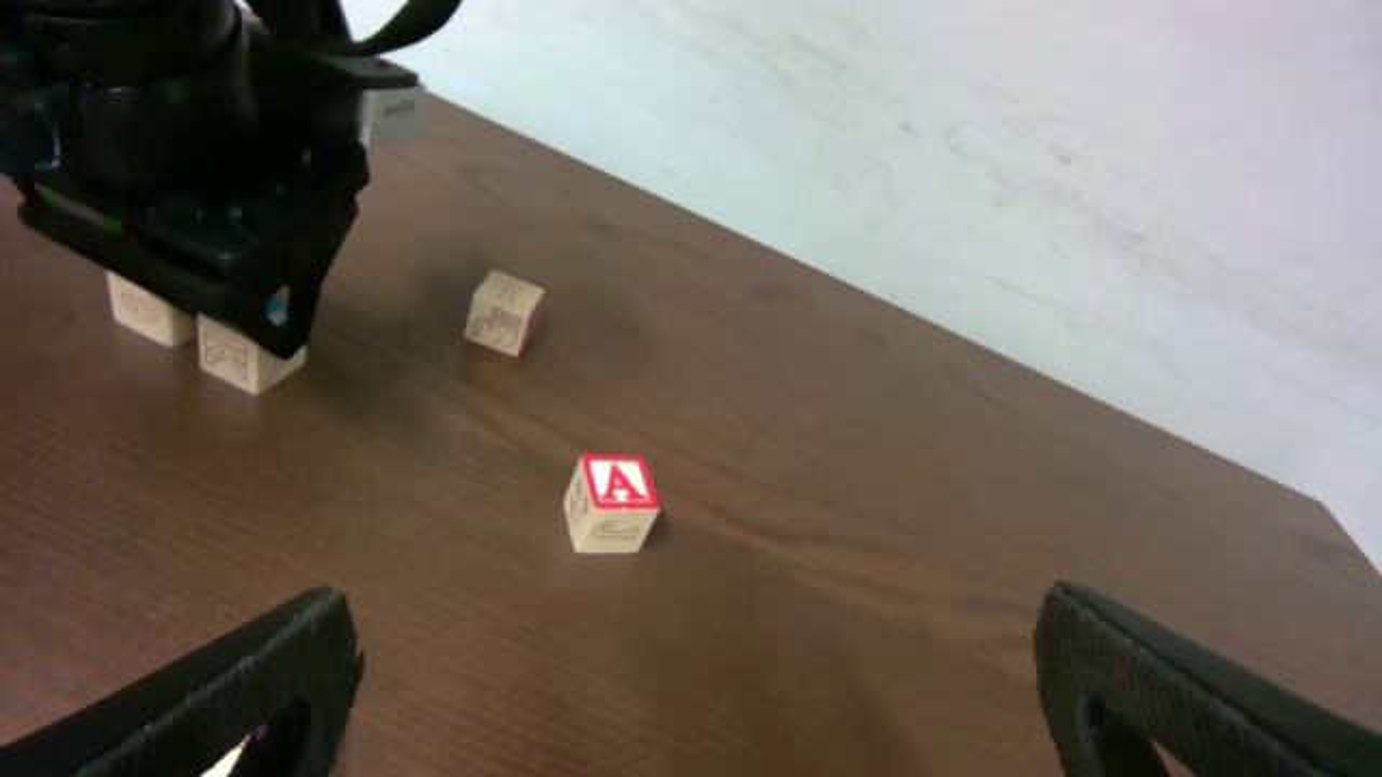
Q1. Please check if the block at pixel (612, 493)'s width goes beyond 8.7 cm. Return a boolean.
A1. false

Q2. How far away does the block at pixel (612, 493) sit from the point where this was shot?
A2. 28.8 cm

